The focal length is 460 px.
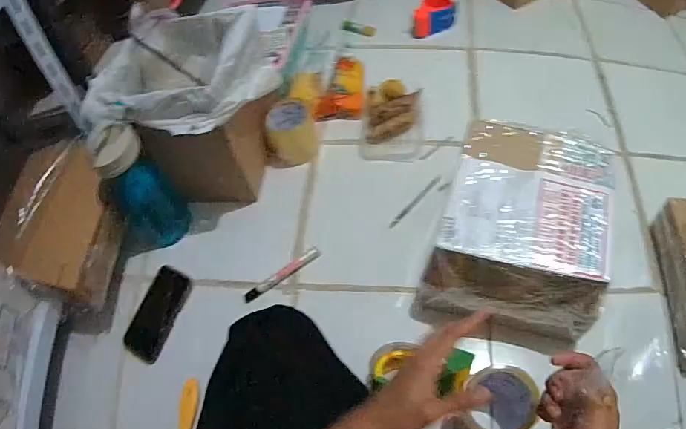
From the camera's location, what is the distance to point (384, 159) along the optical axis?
2.803 feet

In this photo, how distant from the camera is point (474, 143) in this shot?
0.63 meters

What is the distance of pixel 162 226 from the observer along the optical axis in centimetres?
77.6

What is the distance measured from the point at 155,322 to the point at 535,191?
63.6 centimetres

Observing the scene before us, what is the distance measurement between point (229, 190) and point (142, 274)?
0.738 ft

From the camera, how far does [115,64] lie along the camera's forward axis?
691mm

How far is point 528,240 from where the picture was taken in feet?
1.72

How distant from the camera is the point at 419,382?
376 mm

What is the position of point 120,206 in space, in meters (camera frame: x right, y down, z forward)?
(-0.376, -0.017, 0.701)

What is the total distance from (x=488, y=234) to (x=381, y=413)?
10.37 inches

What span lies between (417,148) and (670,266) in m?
0.50

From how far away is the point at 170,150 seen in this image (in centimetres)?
70.2

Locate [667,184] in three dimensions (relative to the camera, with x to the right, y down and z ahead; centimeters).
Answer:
(63.3, -6.7, 73.8)

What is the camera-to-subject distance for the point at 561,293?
1.700 feet

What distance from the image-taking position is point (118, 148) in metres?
0.64

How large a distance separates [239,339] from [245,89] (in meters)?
0.37

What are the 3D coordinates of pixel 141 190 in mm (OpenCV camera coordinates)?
(-341, -42, 714)
